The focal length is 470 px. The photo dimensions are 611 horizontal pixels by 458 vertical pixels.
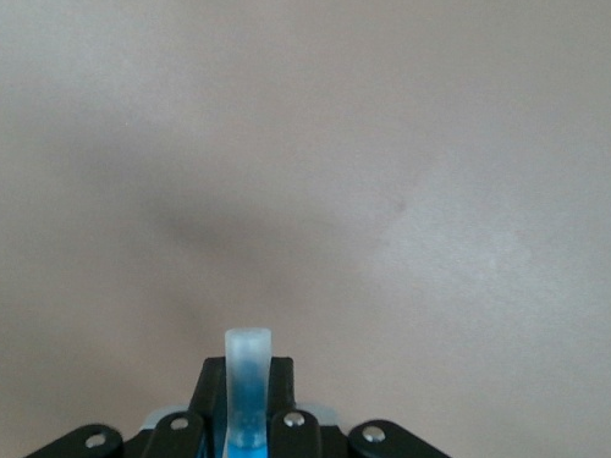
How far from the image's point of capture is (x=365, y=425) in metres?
0.115

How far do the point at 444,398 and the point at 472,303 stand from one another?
8.3 cm

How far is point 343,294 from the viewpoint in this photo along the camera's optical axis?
408 millimetres

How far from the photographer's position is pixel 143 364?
0.422m

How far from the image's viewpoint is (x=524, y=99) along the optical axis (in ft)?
1.290

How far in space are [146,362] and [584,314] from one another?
37.3cm

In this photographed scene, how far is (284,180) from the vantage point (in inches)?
16.14

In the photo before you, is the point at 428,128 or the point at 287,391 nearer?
the point at 287,391

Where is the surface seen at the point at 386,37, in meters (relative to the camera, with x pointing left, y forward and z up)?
(-0.069, 0.401, 0.164)

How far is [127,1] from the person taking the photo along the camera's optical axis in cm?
41.8

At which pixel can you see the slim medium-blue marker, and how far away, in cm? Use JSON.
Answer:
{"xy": [248, 406], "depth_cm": 14.4}

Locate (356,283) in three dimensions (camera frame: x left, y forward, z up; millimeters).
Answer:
(-42, 407, -46)

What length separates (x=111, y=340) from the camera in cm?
42.4

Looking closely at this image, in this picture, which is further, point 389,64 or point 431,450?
point 389,64

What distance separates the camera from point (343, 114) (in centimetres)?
40.5

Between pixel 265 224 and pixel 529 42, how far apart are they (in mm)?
266

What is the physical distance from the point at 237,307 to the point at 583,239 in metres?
0.291
